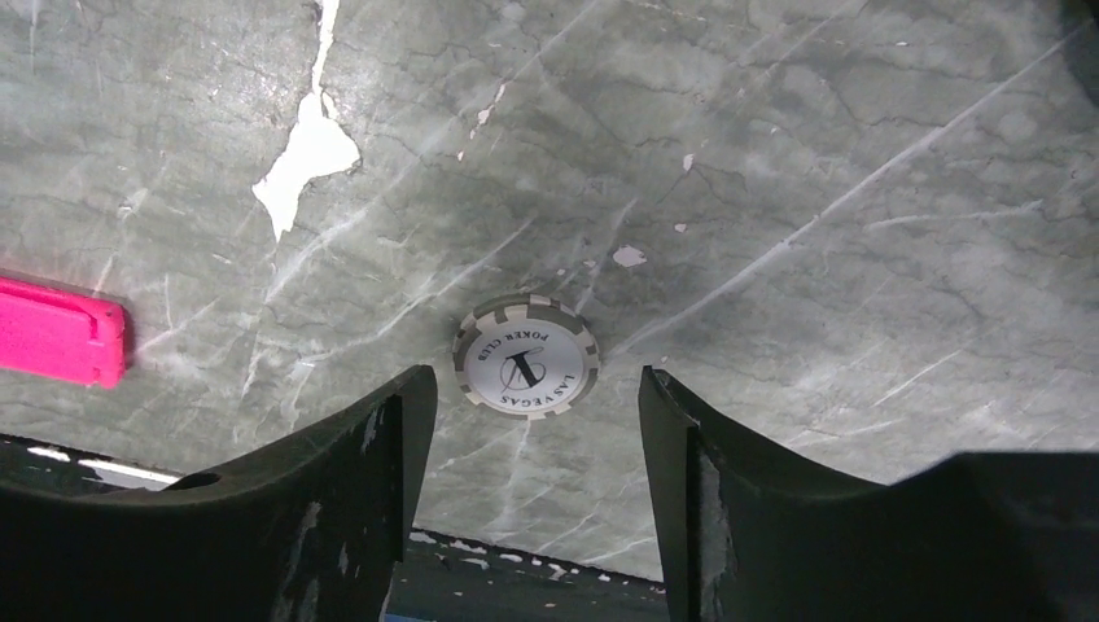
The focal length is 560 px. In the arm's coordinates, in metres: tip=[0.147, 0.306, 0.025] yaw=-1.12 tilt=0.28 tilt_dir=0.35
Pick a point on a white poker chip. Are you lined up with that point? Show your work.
White poker chip: at (524, 342)
Going straight down, the gripper lands at: (538, 356)
Error right in the image ≈ -0.004 m
Error up in the image ≈ 0.005 m
Image right, in the arm's axes = (cos(yaw), sin(yaw)) = (cos(-1.12), sin(-1.12)) = (0.436, -0.900)
Image up, in the arm's axes = (-sin(yaw), cos(yaw)) = (0.900, 0.436)
Move = error right * image right + error up * image up = -0.004 * (0.436, -0.900) + 0.005 * (0.900, 0.436) = (0.003, 0.006) m
Target = tip + move = (0.147, 0.306) + (0.003, 0.006) = (0.150, 0.312) m
Length of the move = sqrt(0.003^2 + 0.006^2) = 0.007 m
Lined up (within 0.02 m)? 0.007 < 0.02, so yes
